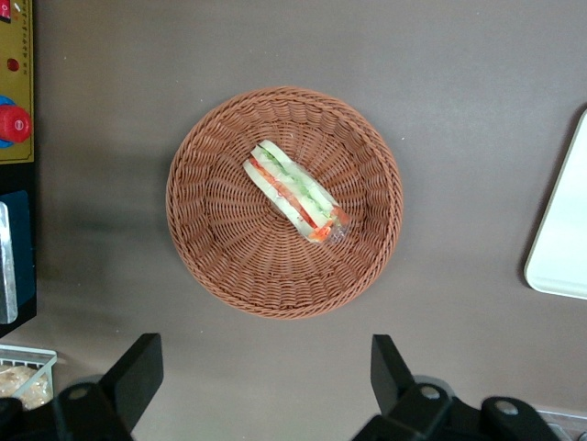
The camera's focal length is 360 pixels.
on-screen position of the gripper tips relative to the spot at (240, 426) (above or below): above
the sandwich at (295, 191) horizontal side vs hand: right
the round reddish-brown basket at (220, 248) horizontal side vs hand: left
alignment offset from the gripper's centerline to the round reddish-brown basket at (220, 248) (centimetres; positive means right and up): -9, -4
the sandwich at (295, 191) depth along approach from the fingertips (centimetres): 24
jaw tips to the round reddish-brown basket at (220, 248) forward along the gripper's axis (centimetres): 34
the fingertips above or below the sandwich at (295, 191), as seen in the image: below
